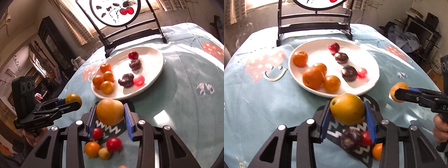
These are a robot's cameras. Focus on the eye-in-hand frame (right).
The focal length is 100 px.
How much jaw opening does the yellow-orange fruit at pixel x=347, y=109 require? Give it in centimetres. 3.6 cm or so.
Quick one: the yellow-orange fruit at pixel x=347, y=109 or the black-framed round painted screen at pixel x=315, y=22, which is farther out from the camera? The farther one is the black-framed round painted screen.
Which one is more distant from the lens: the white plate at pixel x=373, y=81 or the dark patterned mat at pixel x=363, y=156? I think the white plate.
